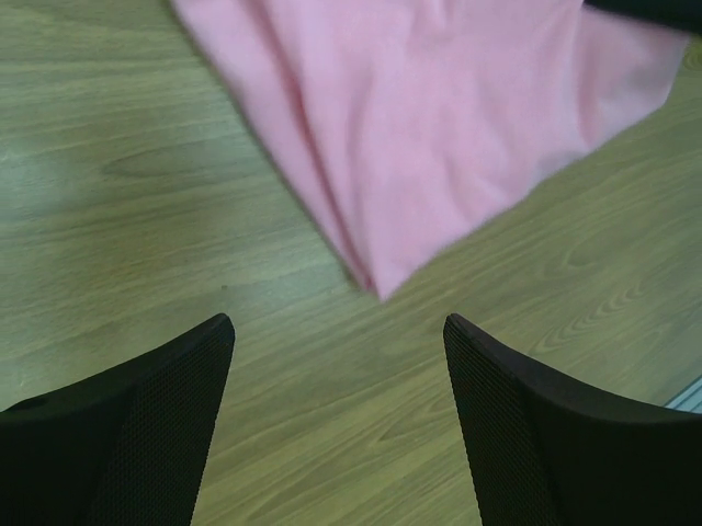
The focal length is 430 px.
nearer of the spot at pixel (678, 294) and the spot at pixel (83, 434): the spot at pixel (83, 434)
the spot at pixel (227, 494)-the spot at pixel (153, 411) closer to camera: the spot at pixel (153, 411)
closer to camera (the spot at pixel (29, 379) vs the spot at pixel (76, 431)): the spot at pixel (76, 431)
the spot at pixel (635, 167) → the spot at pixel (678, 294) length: 20 cm
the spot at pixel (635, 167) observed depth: 39 cm
